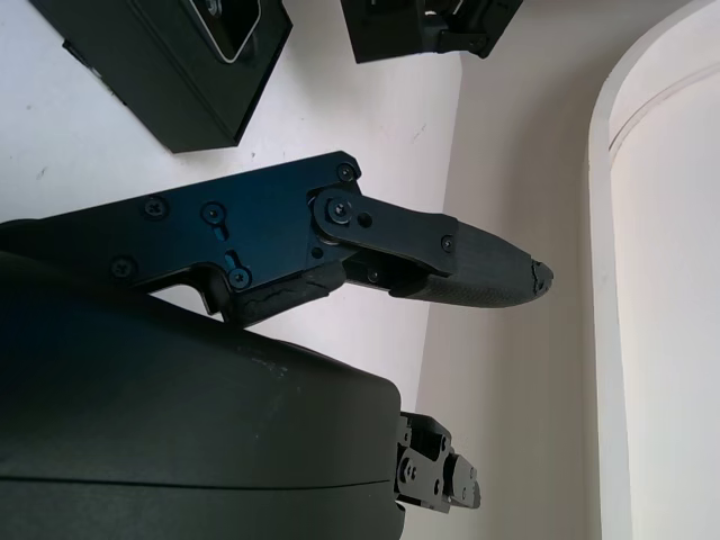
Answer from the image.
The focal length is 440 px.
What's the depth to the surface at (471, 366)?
643 mm
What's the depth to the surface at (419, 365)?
669 mm
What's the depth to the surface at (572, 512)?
510 mm
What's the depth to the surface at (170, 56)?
164 mm
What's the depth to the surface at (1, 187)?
150 mm
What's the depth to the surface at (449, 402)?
631 mm
